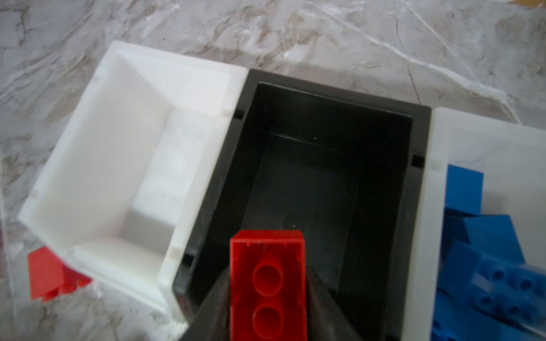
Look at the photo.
**Question:** Need the white bin @ column 111, row 209's length.
1) 35.8 cm
2) 18.4 cm
3) 9.4 cm
4) 4.8 cm
**Answer:** 2)

**Question:** Compare the depth of the red lego @ column 268, row 308 and the white bin @ column 111, row 209. Which is farther?
1) the red lego
2) the white bin
**Answer:** 2)

